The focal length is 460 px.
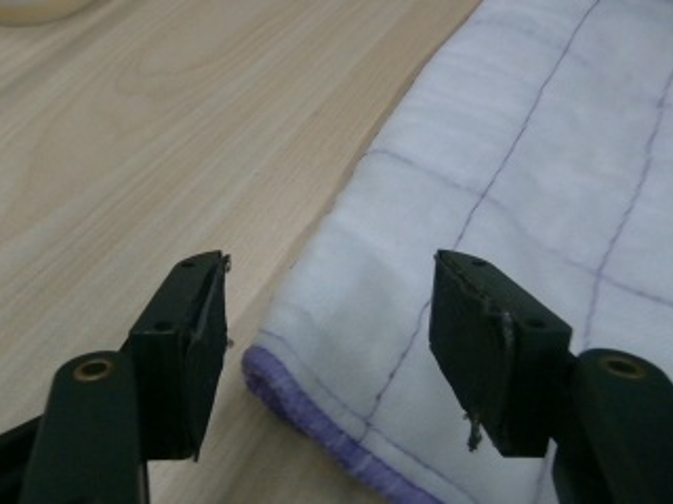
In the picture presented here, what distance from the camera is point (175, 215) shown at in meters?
0.14

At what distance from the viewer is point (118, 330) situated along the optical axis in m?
0.12

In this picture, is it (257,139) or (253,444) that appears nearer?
(253,444)

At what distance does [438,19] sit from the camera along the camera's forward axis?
0.721ft

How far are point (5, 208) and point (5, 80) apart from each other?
0.06m

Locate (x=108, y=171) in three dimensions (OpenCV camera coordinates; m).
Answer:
(-0.078, -0.028, 0.149)

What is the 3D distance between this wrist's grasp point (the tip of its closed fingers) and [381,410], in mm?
40

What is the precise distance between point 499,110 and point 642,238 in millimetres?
71

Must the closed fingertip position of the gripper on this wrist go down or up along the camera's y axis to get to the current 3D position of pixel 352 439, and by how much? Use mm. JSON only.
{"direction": "down", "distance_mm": 42}

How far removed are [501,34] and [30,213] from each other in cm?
21.2

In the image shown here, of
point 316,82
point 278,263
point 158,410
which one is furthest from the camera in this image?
point 316,82

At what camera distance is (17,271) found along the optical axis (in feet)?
0.41

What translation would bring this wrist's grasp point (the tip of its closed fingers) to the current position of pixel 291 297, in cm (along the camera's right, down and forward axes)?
(-1.3, 0.7, 2.1)

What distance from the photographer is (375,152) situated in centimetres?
16.8

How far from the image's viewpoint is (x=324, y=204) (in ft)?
0.51

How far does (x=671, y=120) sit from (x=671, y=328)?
10.2 cm

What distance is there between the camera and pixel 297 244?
146 mm

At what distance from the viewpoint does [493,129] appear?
18.6 cm

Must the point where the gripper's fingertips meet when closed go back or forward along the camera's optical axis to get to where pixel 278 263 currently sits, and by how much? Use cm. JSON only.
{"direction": "forward", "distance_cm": 2.9}

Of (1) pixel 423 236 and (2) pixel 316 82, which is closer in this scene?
(1) pixel 423 236

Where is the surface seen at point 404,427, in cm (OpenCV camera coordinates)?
(1.8, 4.6, 12.3)

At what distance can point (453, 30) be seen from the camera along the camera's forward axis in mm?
217

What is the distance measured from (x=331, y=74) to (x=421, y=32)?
5.4 cm

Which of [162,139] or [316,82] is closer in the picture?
[162,139]

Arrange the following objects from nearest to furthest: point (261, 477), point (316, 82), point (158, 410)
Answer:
point (158, 410) → point (261, 477) → point (316, 82)

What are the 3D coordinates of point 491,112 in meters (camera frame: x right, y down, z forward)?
(0.062, -0.057, 0.191)

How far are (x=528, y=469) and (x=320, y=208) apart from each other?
0.10 metres
